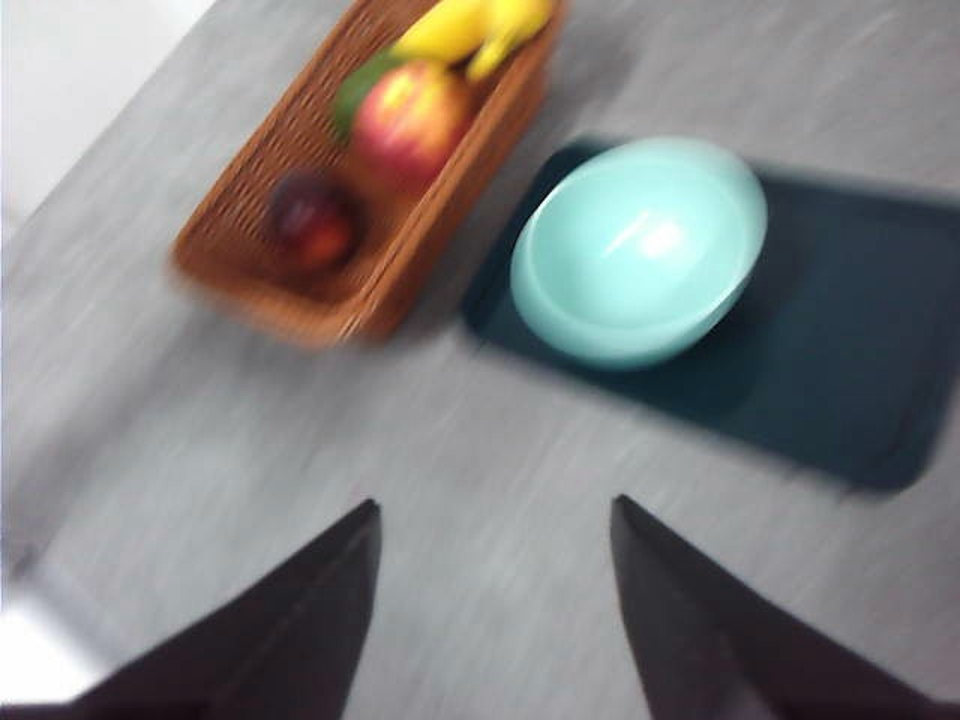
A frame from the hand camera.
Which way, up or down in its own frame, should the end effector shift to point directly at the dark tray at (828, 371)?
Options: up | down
down
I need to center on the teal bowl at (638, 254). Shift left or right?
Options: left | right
right
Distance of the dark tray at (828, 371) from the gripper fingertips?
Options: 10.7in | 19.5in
10.7in
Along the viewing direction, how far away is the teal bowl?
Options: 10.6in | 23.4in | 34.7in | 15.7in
15.7in
